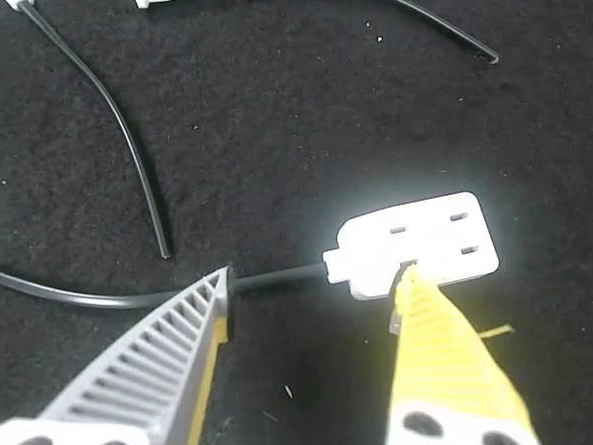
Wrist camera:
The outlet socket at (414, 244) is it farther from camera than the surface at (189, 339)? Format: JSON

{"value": true}

